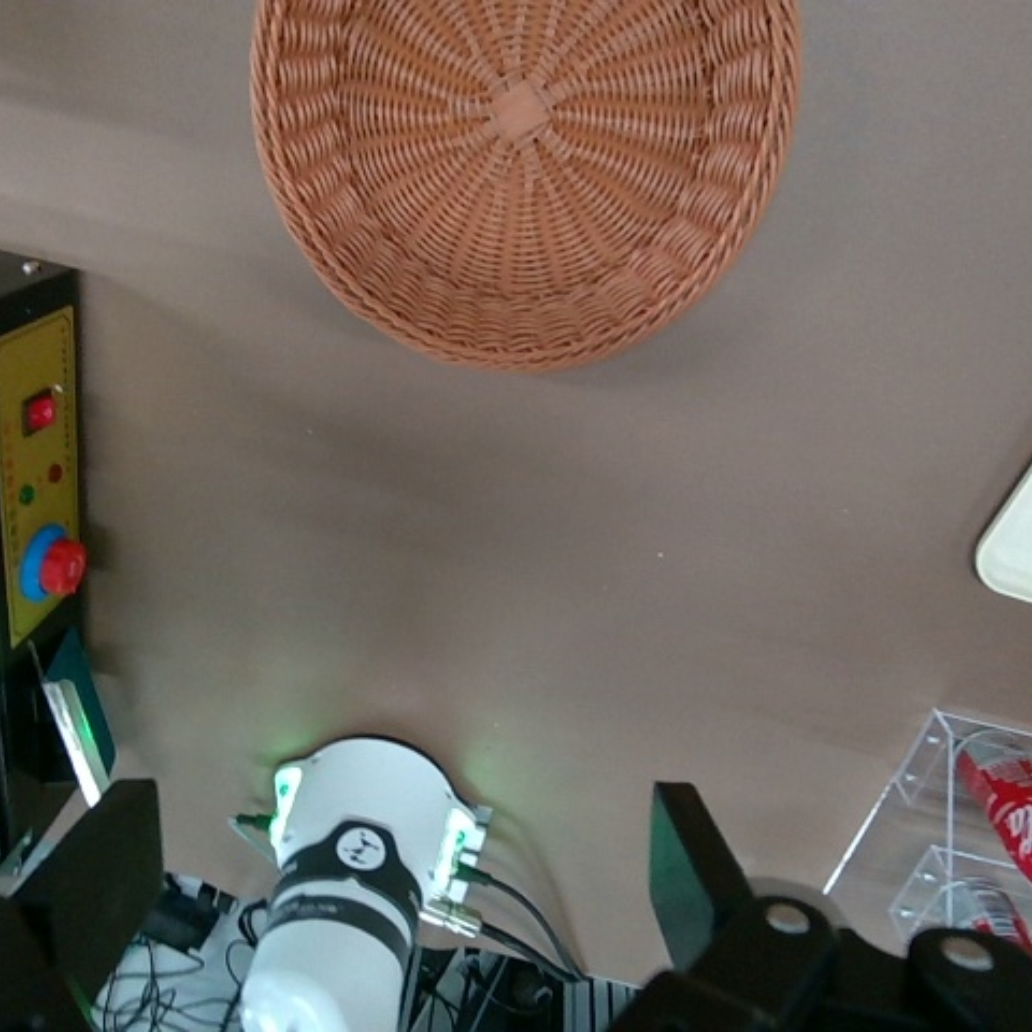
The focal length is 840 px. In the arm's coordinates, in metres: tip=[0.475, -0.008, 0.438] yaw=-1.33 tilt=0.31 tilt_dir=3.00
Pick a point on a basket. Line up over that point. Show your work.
Basket: at (519, 181)
Going straight down, the gripper lands at: (527, 330)
Error right in the picture: about -0.008 m
Error up in the picture: about 0.084 m
Picture right, in the arm's axes = (cos(yaw), sin(yaw)) = (cos(-1.33), sin(-1.33)) = (0.238, -0.971)
Picture up, in the arm's axes = (-sin(yaw), cos(yaw)) = (0.971, 0.238)
Move = error right * picture right + error up * picture up = -0.008 * (0.238, -0.971) + 0.084 * (0.971, 0.238) = (0.080, 0.028) m
Goal = tip + move = (0.475, -0.008) + (0.080, 0.028) = (0.555, 0.020) m
Distance to move = sqrt(0.080^2 + 0.028^2) = 0.085 m
Lined up before the move (within 0.02 m)? 0.085 >= 0.02, so no
